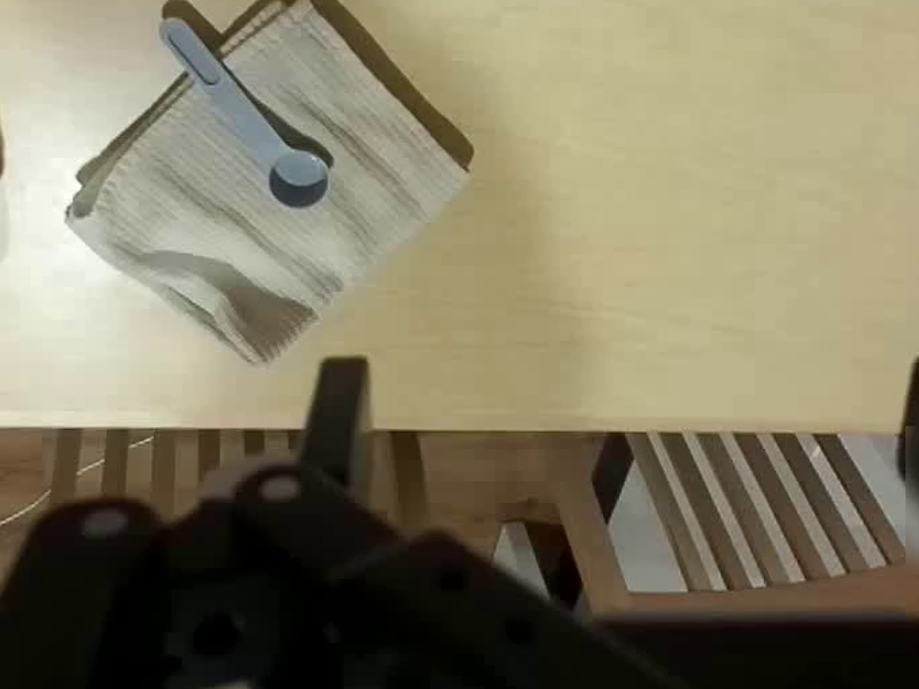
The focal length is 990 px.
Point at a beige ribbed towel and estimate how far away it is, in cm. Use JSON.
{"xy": [244, 259], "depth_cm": 68.9}
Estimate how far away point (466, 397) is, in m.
0.83
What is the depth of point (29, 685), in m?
0.09
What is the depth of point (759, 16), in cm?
68.2
